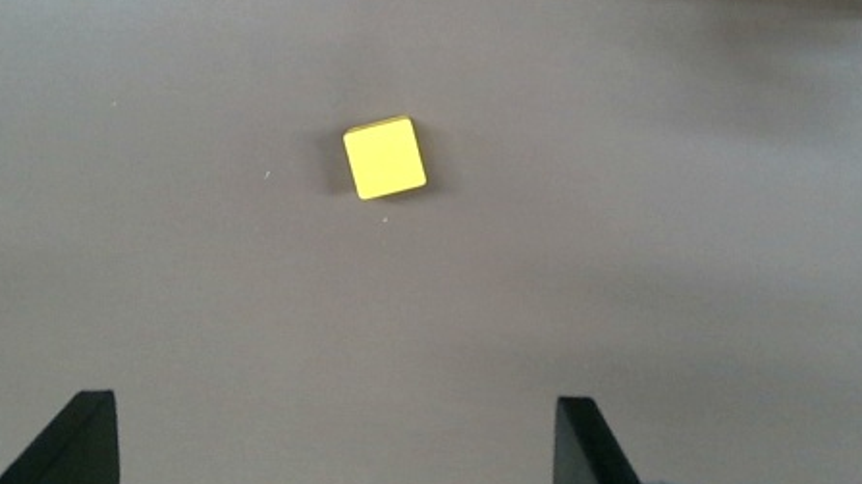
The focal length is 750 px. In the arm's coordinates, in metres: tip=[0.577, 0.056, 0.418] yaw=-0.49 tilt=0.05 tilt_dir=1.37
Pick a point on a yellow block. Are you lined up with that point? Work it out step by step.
Yellow block: at (384, 159)
Going straight down, the gripper lands at: (380, 192)
Error right in the picture ≈ 0.004 m
Error up in the picture ≈ 0.024 m
Picture right, in the arm's axes = (cos(yaw), sin(yaw)) = (cos(-0.49), sin(-0.49)) = (0.882, -0.471)
Picture up, in the arm's axes = (-sin(yaw), cos(yaw)) = (0.471, 0.882)
Move = error right * picture right + error up * picture up = 0.004 * (0.882, -0.471) + 0.024 * (0.471, 0.882) = (0.015, 0.019) m
New position = tip + move = (0.577, 0.056) + (0.015, 0.019) = (0.592, 0.075) m
Length of the move = sqrt(0.015^2 + 0.019^2) = 0.024 m
Lined up (within 0.02 m)? 0.024 >= 0.02, so no
